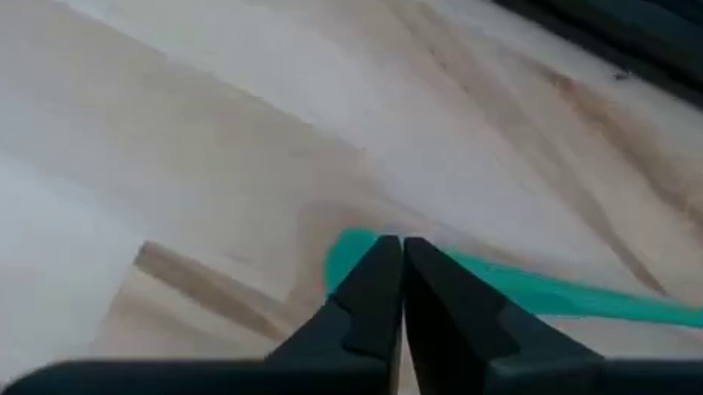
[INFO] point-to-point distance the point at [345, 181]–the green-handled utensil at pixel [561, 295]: 6.6 cm
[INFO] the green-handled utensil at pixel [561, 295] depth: 13.4 cm
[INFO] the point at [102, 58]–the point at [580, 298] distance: 14.3 cm
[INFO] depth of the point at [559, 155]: 13.6 cm
